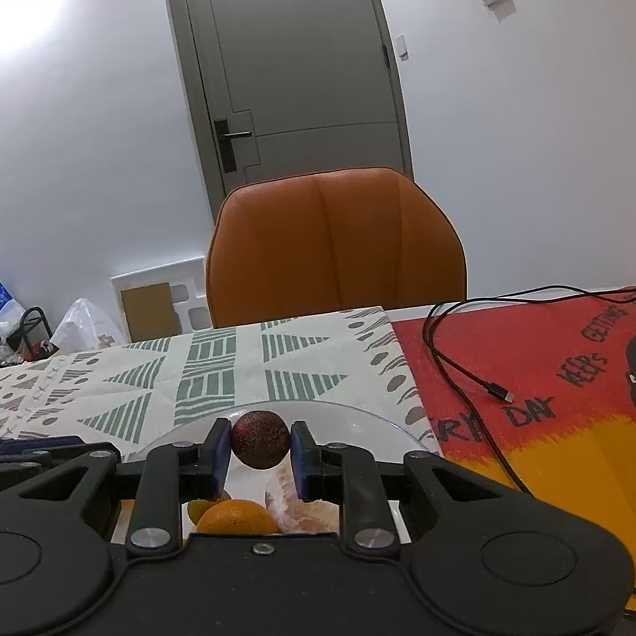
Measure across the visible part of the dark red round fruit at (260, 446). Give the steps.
True size ≈ 2.1 cm
Opposite edges: (260, 410), (260, 469)
Size in the image = 469 − 410 = 59 px
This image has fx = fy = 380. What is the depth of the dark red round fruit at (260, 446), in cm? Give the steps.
Depth = focal length × true size / size in the image = 380 × 2.1 / 59 = 13.5 cm
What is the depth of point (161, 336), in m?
1.750
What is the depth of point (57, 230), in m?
1.597
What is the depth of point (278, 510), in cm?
20.1
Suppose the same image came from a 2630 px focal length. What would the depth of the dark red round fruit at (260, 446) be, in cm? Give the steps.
Depth = focal length × true size / size in the image = 2630 × 2.1 / 59 = 93.6 cm
